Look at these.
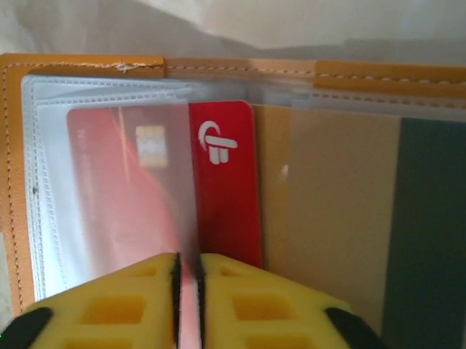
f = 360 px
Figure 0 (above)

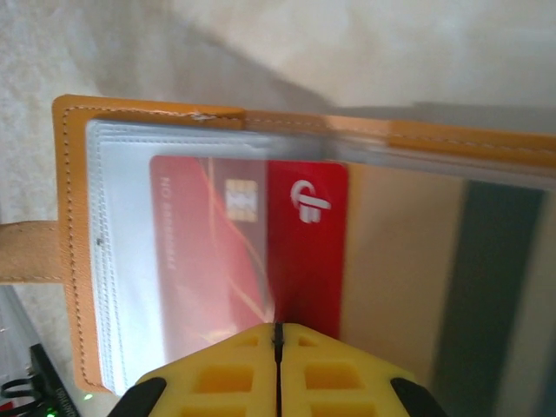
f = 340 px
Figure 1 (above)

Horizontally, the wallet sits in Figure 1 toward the right.
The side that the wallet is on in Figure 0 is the right.
